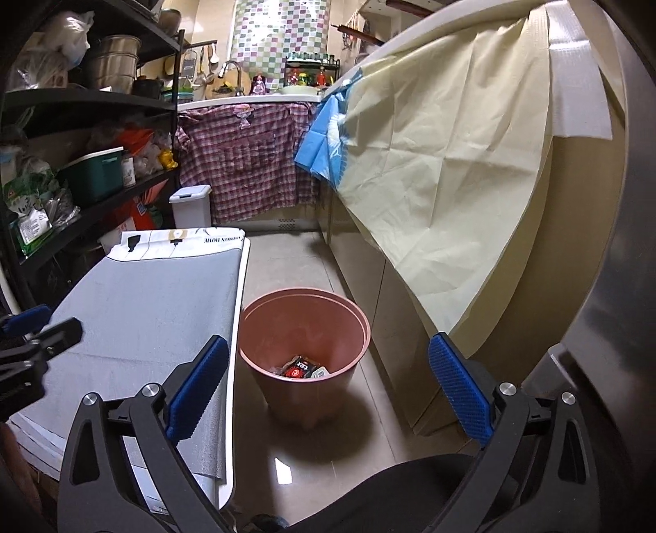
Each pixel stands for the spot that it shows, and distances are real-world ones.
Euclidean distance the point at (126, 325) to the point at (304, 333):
40 centimeters
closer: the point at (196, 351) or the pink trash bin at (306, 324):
the point at (196, 351)
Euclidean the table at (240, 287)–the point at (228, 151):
103 centimeters
